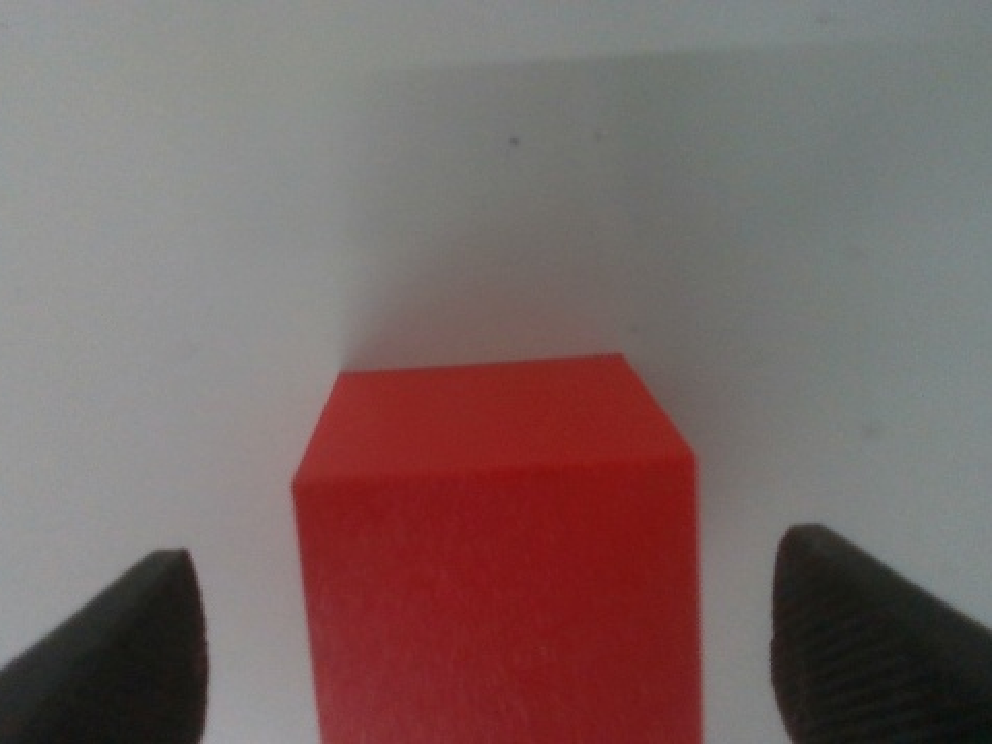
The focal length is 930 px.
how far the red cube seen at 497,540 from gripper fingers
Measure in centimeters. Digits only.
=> 1.5
